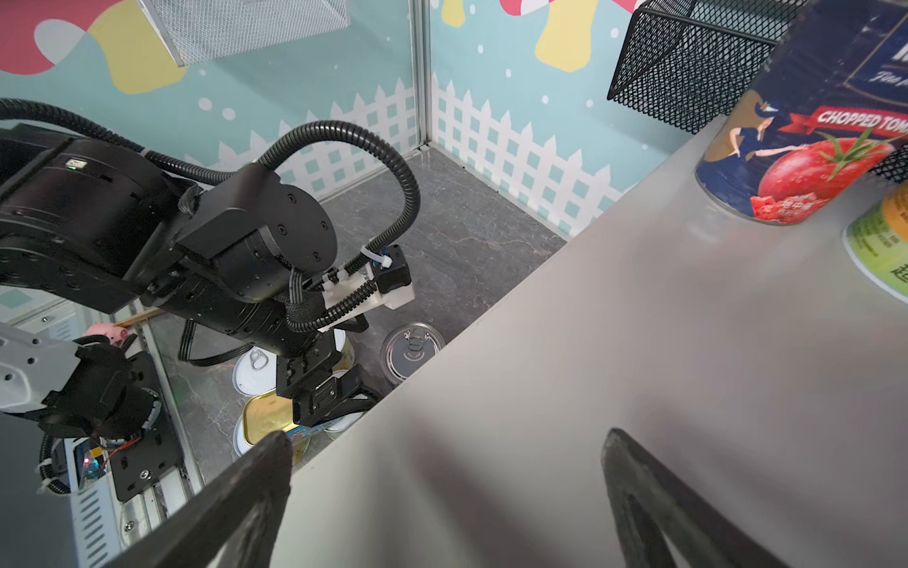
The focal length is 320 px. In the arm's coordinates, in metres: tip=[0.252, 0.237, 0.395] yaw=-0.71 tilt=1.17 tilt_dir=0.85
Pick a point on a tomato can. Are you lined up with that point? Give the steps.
Tomato can: at (815, 125)
Going straight down, the gripper lands at: (440, 476)
Gap right in the image ≈ 0.191 m
Gap up in the image ≈ 0.137 m
Image right, in the arm's axes = (cos(yaw), sin(yaw)) = (cos(-0.71), sin(-0.71)) = (0.758, -0.652)
Image up, in the arm's axes = (-sin(yaw), cos(yaw)) = (0.652, 0.758)
Move = gap right × image right + gap up × image up = 0.191 × (0.758, -0.652) + 0.137 × (0.652, 0.758) = (0.234, -0.021) m
Goal = tip + move = (0.252, 0.237) + (0.234, -0.021) = (0.486, 0.216) m
Distance to move = √(0.234² + (-0.021)²) = 0.235 m
Lined up (within 0.02 m)? 0.235 ≥ 0.02, so no
